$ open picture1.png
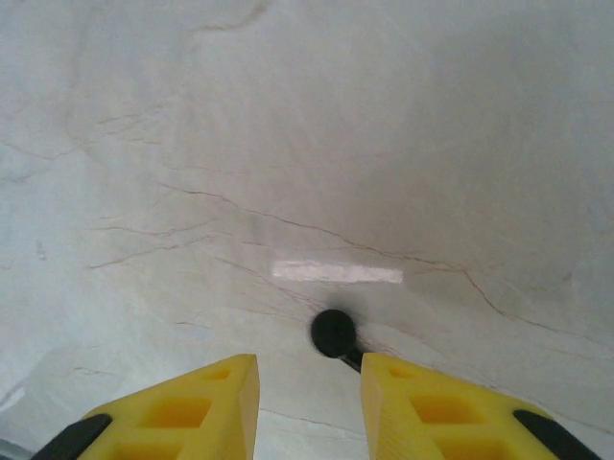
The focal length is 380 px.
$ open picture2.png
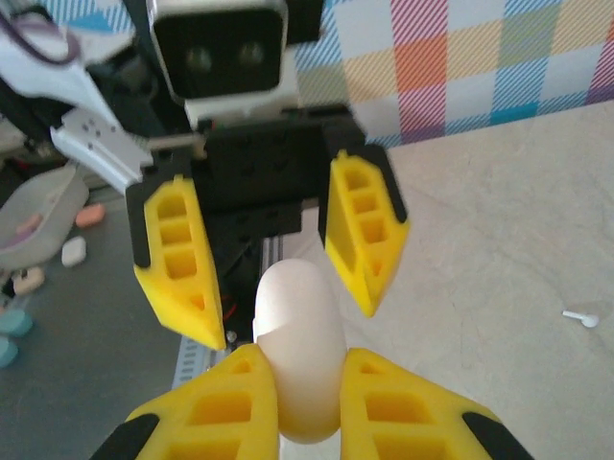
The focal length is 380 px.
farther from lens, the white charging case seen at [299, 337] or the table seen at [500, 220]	the table
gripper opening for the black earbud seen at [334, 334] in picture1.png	1.6cm
